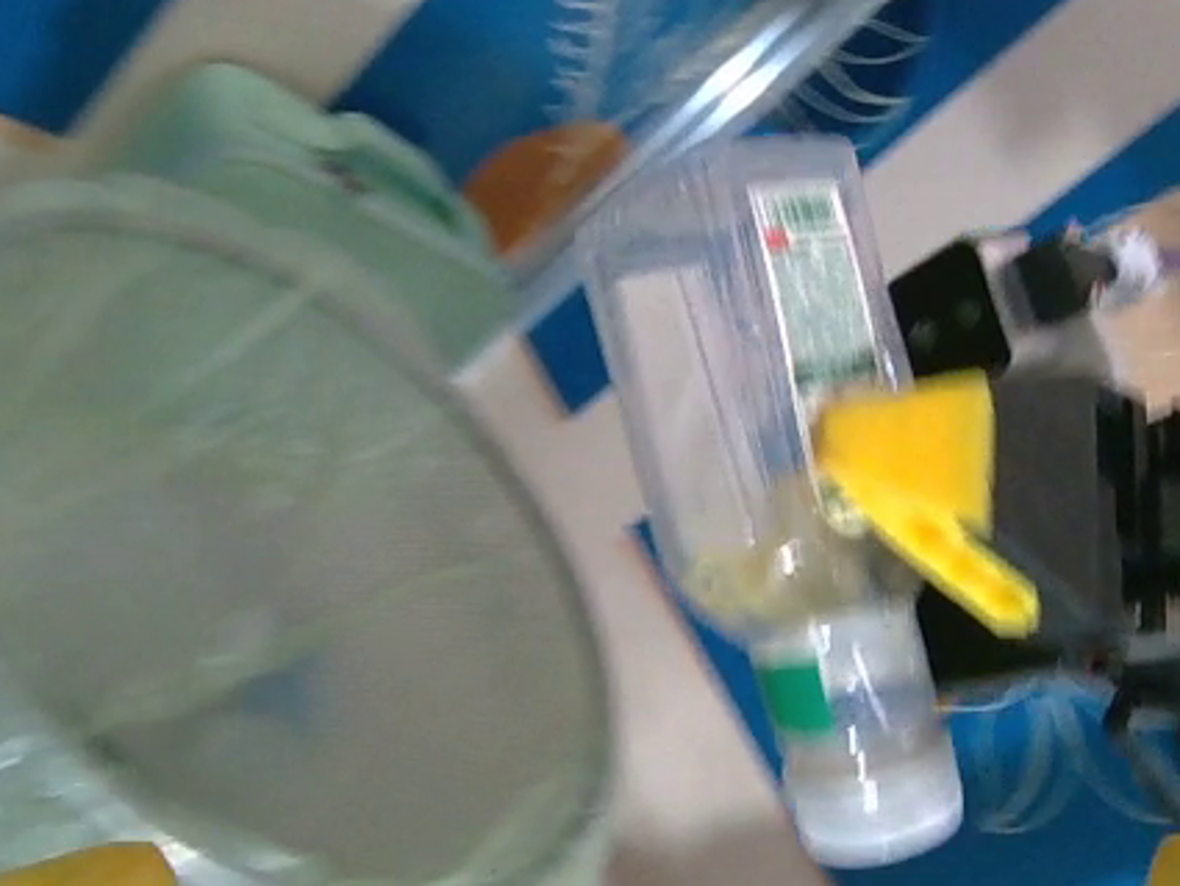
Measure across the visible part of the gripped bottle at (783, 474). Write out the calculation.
Physical size ≈ 16.5 cm
Edges: (702, 151), (882, 862)
Size in the image = √((882 − 702)² + (862 − 151)²) = 733 px
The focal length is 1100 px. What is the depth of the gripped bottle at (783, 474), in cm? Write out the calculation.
Distance = focal length × physical size ÷ size in the image = 1100 × 16.5 ÷ 733 = 24.8 cm
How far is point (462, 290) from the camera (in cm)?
72.8
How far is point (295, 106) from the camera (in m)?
0.655
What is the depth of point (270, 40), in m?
0.647
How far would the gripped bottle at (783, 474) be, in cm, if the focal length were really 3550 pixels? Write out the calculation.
Distance = focal length × physical size ÷ size in the image = 3550 × 16.5 ÷ 733 = 79.9 cm
